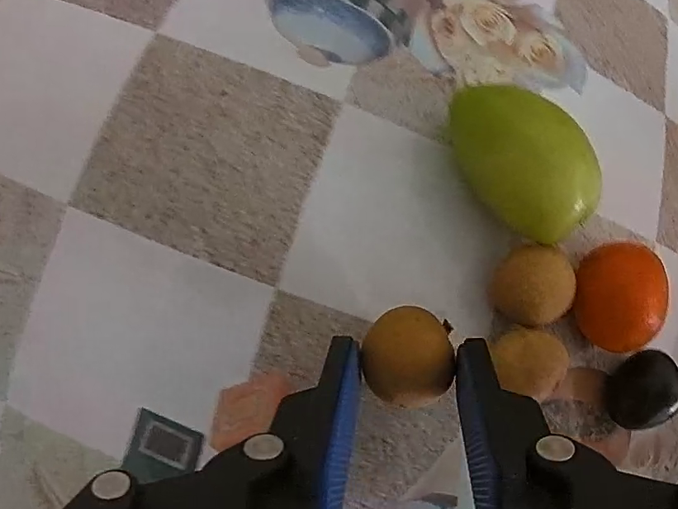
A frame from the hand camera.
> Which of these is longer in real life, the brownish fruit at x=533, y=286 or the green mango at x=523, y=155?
green mango
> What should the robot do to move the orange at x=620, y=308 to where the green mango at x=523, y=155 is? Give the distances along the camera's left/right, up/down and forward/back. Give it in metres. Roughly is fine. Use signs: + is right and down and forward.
[-0.03, -0.04, -0.01]
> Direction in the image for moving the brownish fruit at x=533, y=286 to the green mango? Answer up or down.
up
